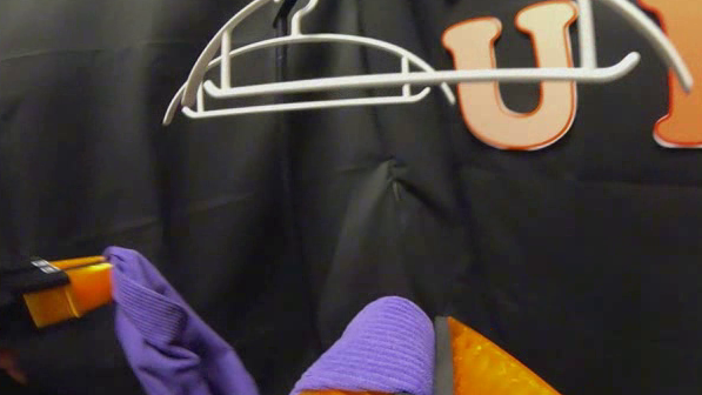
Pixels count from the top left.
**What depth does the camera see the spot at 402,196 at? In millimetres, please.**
about 1008 mm

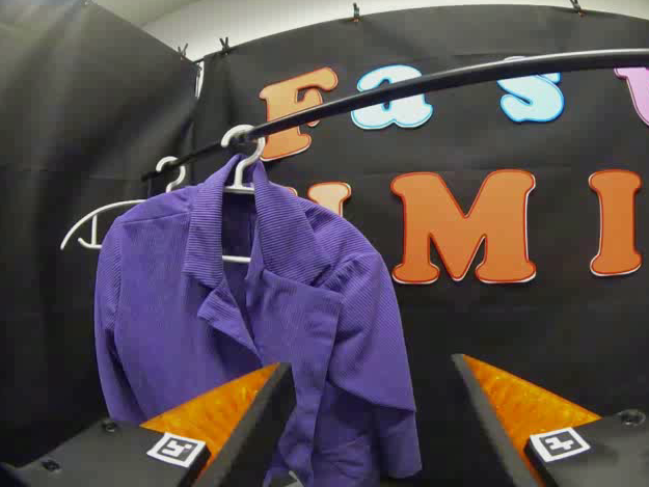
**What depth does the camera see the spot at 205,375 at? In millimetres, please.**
about 418 mm

